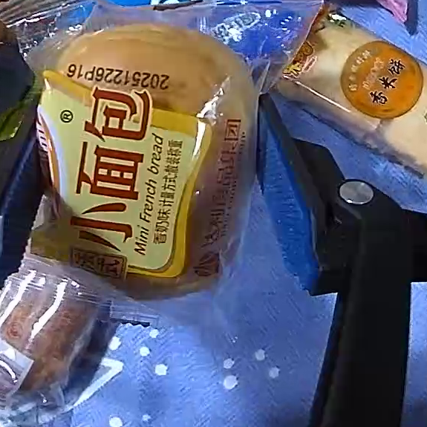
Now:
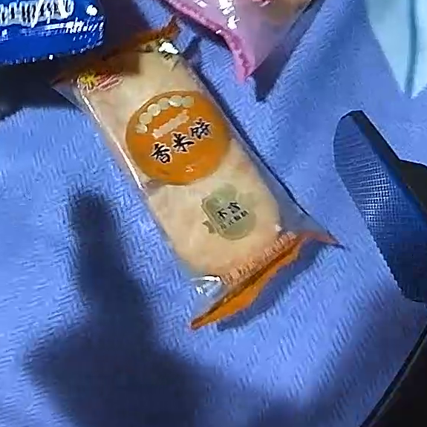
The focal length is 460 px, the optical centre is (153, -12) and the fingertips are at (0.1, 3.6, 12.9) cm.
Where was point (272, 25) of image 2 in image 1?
out of view
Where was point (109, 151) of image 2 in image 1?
[320, 124]
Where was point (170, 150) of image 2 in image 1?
[383, 92]
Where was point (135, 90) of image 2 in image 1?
[330, 61]
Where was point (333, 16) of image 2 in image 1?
out of view
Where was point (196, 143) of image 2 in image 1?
[398, 78]
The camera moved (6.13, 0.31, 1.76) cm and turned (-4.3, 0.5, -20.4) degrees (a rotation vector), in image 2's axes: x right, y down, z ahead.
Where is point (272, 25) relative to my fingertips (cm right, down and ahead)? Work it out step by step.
Same point in image 1: out of view, so can't triangulate
Depth ≈ 16.1 cm
Right of the camera = (x − centre x) × depth ÷ focal length = (272 − 153) × 16.1 ÷ 460 = 4.2 cm
Down from the camera = (y − centre y) × depth ÷ focal length = (25 − (-12)) × 16.1 ÷ 460 = 1.3 cm
Offset = (right, down, depth) − fingertips = (4.2, 1.3, 16.1) − (0.1, 3.6, 12.9) = (4.1, -2.3, 3.2) cm
If I closed now, would that point be between the fingertips? no
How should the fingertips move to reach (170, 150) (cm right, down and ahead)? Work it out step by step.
Same point in image 1: (383, 92)
Lens distortion: too large to triangulate
Depth ≈ 13.8 cm
Right of the camera ≈ 0.5 cm
Down from the camera ≈ 5.1 cm
Offset = (right, down, depth) − fingertips = (0.5, 5.1, 13.8) − (0.1, 3.6, 12.9) = (0.4, 1.5, 0.9) cm
If I closed now, would that point be between the fingertips? maybe
